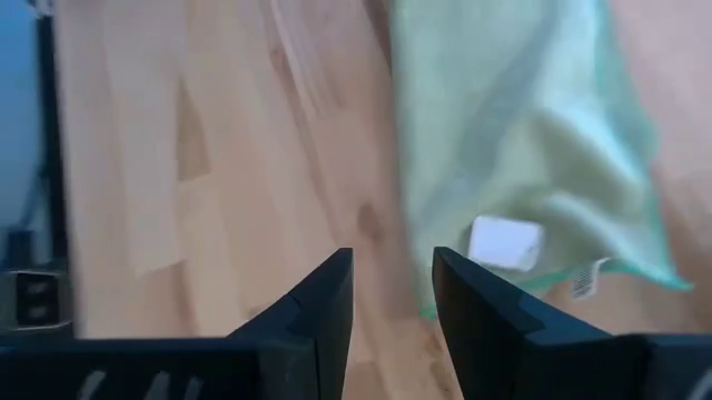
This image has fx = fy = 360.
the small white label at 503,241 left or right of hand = Right.
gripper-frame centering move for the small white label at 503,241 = Right by 9.3 cm and down by 6.6 cm.
